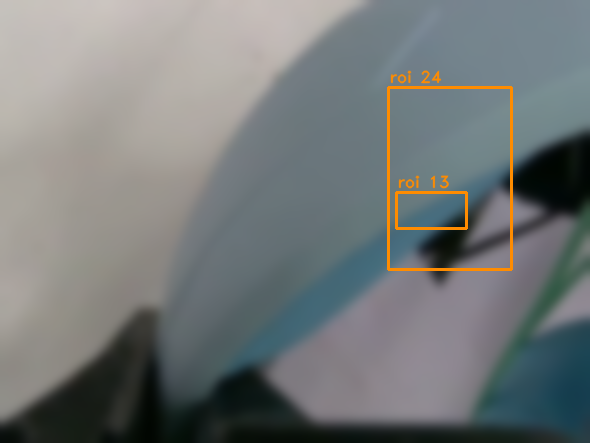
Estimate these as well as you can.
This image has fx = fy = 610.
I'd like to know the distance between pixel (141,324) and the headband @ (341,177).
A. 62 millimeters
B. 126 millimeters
A
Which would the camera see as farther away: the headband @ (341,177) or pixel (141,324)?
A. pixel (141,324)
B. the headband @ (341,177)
A
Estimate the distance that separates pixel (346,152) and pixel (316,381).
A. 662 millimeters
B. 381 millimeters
B
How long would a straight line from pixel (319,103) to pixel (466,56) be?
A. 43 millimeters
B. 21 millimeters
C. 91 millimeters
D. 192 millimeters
B
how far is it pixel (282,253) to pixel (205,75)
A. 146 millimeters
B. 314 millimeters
B
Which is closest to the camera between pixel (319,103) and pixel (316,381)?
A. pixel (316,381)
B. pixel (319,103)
B
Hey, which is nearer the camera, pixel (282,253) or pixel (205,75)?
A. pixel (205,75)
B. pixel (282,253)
B
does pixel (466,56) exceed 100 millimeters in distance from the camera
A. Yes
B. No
B
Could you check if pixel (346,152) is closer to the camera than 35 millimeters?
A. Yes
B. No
B
